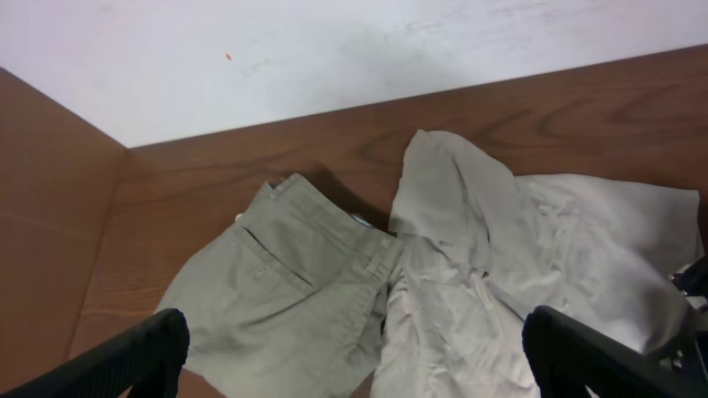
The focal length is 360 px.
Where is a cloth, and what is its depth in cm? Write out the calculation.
Pixel: (277, 292)
Edge pixels: (205, 247), (379, 362)
Size in pixels = √((379 - 205)² + (362 - 247)²) = 209 px
Physical size ≈ 26.2 cm
Distance from the camera = focal length × physical size / size in pixels = 360 × 26.2 / 209 = 45.1 cm
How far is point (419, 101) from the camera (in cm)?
64.2
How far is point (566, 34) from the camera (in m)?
0.530
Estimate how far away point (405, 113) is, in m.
0.638
